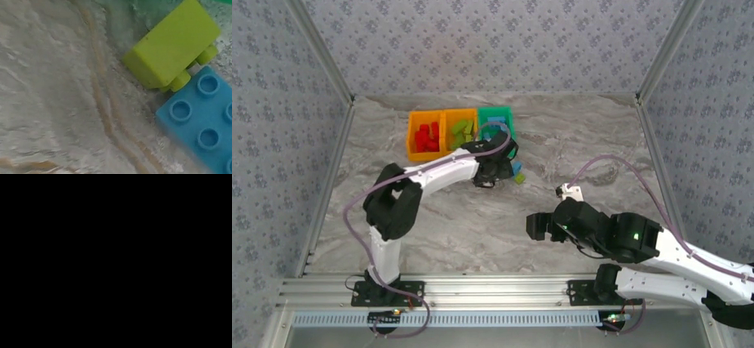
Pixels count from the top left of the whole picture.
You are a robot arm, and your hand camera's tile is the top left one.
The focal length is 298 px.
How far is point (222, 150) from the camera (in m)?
0.122
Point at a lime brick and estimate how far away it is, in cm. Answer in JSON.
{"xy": [171, 51], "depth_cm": 11.2}
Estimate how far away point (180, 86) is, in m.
0.117
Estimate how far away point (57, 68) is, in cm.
13.3
